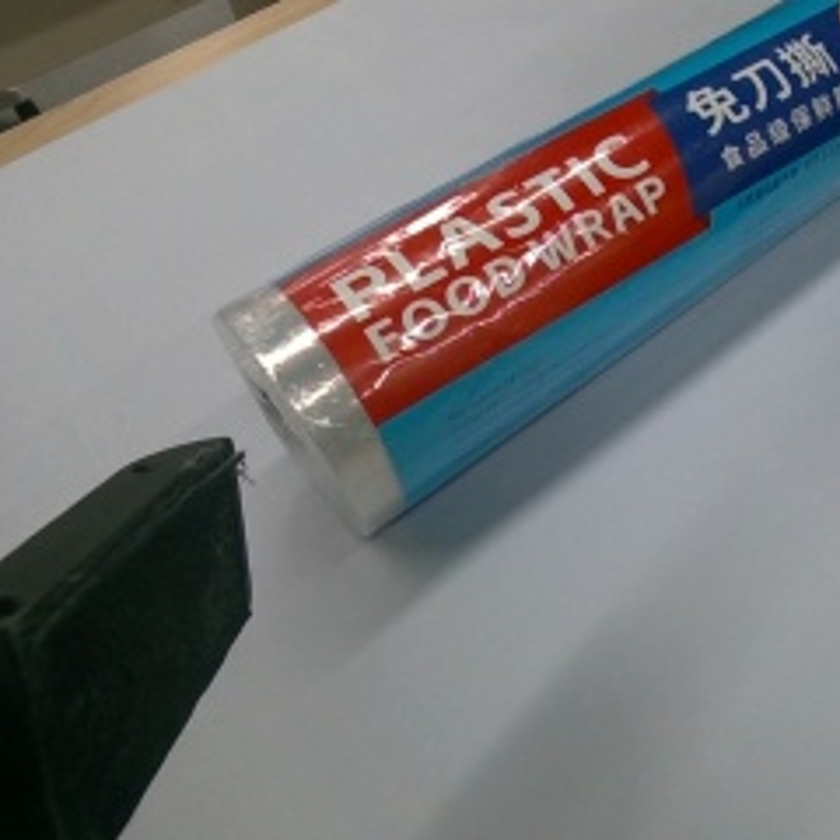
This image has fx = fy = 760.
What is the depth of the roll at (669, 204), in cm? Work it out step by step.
Actual size ≈ 5.5 cm
Edges: (598, 103), (721, 277)
Size in pixels = √((721 − 598)² + (277 − 103)²) = 213 px
Depth = focal length × actual size / size in pixels = 760 × 5.5 / 213 = 19.6 cm
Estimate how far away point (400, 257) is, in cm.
16.8
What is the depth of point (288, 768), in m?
0.154
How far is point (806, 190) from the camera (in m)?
0.210
